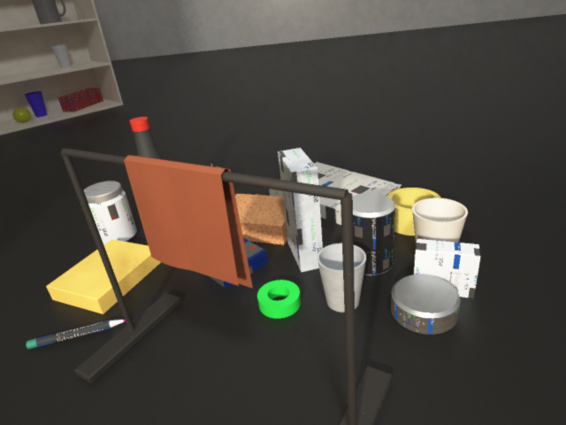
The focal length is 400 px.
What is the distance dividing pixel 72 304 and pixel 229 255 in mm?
404

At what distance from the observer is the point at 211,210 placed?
0.339 m

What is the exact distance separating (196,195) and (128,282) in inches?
14.57

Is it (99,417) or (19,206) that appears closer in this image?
(99,417)

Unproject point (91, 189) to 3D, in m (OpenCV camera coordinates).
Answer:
(-0.359, -0.042, 0.752)

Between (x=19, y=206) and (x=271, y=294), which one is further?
(x=19, y=206)

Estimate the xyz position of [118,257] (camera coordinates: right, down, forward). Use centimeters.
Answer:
(-28.2, 7.6, 68.5)

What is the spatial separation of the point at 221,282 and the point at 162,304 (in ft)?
0.306

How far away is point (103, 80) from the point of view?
2.016m

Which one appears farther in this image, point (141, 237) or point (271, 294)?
point (141, 237)

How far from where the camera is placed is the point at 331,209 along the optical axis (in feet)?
2.506

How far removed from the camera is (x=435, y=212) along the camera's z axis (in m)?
0.641

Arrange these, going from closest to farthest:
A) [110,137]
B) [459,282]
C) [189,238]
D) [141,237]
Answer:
[189,238]
[459,282]
[141,237]
[110,137]

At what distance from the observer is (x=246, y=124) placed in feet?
4.716

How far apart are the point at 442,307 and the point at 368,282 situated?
0.425ft

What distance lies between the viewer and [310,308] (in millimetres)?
569

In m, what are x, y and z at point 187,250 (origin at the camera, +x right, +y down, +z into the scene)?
(-0.091, 0.036, 0.382)

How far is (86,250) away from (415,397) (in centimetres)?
63.7

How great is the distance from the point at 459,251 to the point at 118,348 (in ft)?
1.530

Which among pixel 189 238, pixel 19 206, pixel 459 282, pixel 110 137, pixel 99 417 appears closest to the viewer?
pixel 189 238

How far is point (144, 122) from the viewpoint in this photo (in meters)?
0.680

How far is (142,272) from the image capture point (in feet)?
2.197

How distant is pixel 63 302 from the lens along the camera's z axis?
24.99 inches
